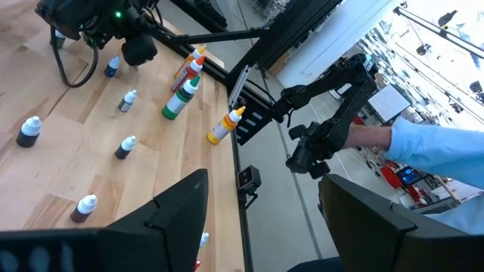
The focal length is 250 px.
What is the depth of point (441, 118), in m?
3.91
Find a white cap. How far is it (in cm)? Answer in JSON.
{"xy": [86, 206], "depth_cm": 27.7}
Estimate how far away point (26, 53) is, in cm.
38.6
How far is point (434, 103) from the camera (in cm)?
394.9
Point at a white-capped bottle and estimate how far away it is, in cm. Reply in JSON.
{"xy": [29, 132], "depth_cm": 28.9}
